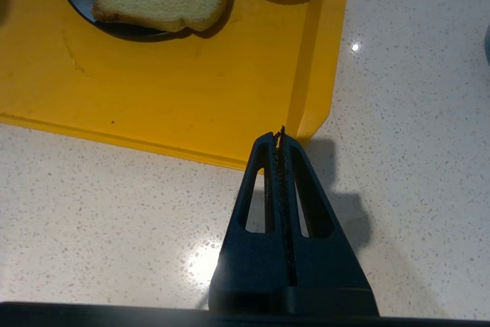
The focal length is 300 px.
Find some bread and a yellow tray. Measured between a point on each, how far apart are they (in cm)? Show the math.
Bread: at (163, 9), depth ≈ 30.5 cm
Yellow tray: at (182, 97), depth ≈ 32.2 cm
Offset across the image ≈ 8.8 cm
Depth offset = 32.2 - 30.5 = 1.7 cm
Total distance = √(offset across the image² + depth offset²) = √(8.8² + 1.7²) = 9.0 cm
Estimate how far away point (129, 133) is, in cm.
31.4
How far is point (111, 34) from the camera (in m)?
0.33
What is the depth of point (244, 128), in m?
0.32
